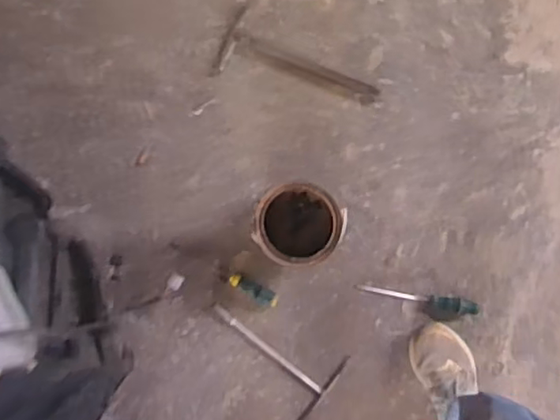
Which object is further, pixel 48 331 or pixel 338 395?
pixel 338 395

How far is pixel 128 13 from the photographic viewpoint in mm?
1288

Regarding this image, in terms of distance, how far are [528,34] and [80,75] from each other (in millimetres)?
902

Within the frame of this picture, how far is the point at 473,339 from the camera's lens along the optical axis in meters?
1.269

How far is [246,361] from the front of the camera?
130.5cm

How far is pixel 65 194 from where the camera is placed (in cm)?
130.4

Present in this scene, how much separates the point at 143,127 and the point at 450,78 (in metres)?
0.626

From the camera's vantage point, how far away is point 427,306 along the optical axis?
1.283 m

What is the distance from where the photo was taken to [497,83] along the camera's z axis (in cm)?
123.0

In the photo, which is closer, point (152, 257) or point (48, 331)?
point (48, 331)

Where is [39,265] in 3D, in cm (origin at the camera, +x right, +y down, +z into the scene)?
(-44.1, 10.3, 116.0)

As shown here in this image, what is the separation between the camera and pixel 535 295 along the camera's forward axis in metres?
1.254

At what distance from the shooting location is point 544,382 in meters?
1.260

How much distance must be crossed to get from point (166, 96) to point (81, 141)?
197mm

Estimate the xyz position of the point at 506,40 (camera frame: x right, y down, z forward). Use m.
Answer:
(0.451, -0.336, 1.235)

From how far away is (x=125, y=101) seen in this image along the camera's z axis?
1.289m

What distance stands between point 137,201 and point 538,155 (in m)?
0.812

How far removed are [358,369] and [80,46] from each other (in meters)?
0.873

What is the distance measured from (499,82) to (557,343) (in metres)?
0.544

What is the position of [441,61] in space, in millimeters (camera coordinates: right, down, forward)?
(323, -295, 1243)
